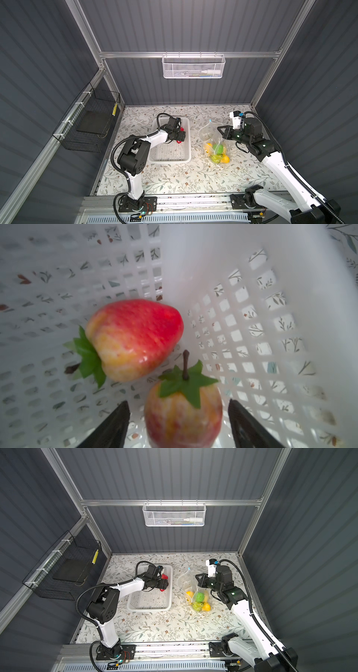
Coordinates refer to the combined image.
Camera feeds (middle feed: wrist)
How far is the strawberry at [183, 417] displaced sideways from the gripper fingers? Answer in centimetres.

right 0.3

